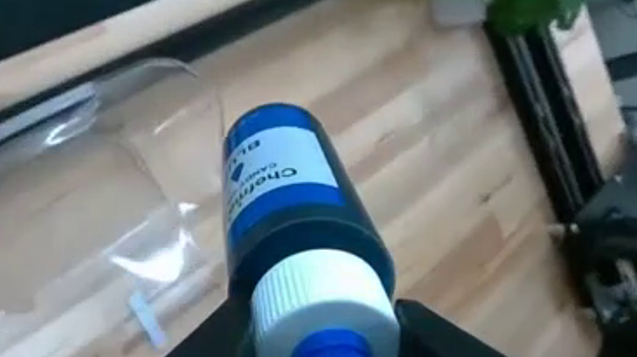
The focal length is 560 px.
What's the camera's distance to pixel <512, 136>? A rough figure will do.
Pixel <512, 136> sits about 585 mm away.
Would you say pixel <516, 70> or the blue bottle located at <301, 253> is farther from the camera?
pixel <516, 70>
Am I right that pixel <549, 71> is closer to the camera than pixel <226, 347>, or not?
No
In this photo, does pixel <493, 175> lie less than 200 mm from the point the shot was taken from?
No
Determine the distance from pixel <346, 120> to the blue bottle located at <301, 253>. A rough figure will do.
Roughly 362 mm in a straight line.
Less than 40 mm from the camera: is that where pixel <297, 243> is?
No
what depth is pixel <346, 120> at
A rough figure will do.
About 461 mm.
